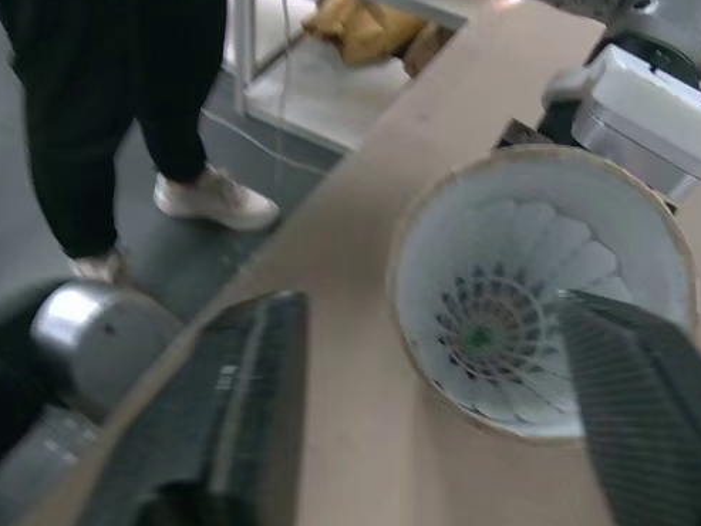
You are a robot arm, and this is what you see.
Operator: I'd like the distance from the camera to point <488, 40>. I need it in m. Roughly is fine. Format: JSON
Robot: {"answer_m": 0.44}
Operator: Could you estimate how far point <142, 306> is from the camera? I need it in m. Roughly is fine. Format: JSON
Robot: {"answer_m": 0.39}
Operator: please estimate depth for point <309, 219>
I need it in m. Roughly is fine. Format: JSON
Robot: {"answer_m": 0.30}
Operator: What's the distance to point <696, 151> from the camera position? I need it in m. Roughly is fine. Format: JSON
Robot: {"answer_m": 0.17}
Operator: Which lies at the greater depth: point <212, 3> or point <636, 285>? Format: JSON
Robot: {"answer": "point <212, 3>"}
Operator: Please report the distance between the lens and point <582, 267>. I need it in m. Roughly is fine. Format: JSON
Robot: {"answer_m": 0.17}
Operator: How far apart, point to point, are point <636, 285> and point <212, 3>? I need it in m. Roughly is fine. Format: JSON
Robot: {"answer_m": 0.87}
